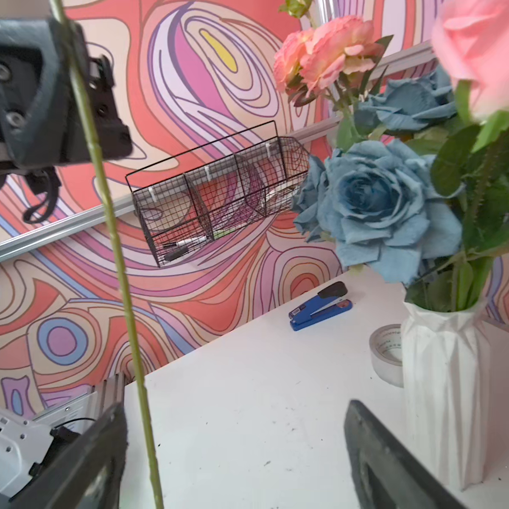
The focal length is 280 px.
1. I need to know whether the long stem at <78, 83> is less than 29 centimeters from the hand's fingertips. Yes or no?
Yes
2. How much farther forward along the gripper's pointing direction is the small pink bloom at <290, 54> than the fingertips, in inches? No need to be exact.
About 12 inches
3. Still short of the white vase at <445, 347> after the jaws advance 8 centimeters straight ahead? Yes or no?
Yes
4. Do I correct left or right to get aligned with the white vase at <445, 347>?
Right
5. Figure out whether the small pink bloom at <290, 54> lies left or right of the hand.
Right
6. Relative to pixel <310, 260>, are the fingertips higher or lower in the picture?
Lower
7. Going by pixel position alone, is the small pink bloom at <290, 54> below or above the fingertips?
Above
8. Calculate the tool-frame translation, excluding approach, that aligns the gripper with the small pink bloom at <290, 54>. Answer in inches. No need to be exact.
Right: 2 inches / up: 5 inches
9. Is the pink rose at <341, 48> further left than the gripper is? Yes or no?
No
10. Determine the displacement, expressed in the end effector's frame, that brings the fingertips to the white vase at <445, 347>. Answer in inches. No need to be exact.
Right: 8 inches / down: 4 inches / forward: 6 inches
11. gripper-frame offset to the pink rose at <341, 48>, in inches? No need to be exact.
Right: 4 inches / up: 5 inches / forward: 10 inches
